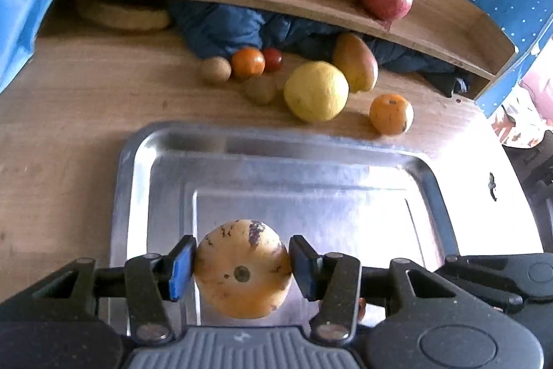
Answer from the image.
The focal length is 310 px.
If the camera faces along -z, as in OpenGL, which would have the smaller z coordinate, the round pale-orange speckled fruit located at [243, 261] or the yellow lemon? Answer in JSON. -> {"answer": "the yellow lemon"}
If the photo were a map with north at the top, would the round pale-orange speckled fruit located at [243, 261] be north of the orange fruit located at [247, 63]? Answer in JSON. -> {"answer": "no"}
